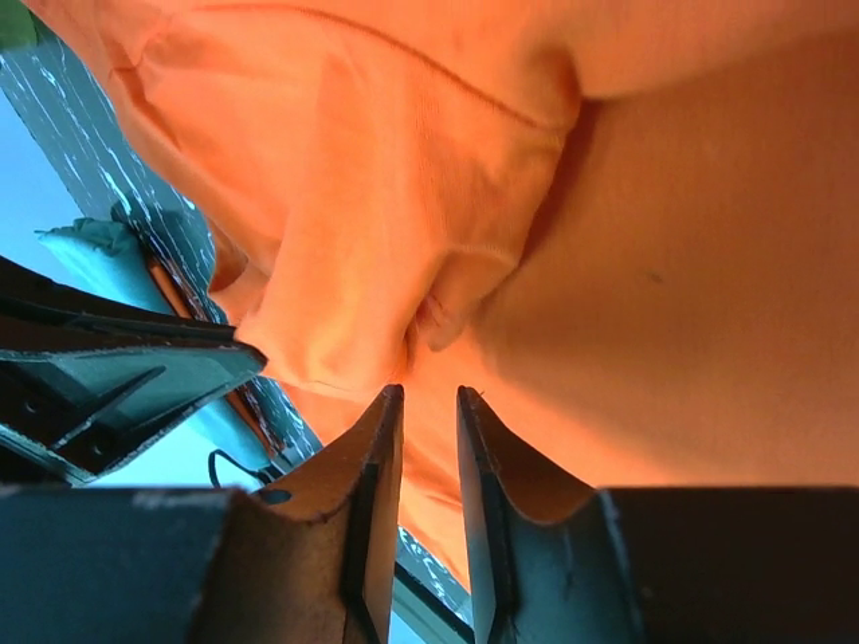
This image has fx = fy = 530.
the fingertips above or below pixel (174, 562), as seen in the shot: Above.
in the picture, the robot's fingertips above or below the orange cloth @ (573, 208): Below.
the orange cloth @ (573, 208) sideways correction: Right by 0.029m.
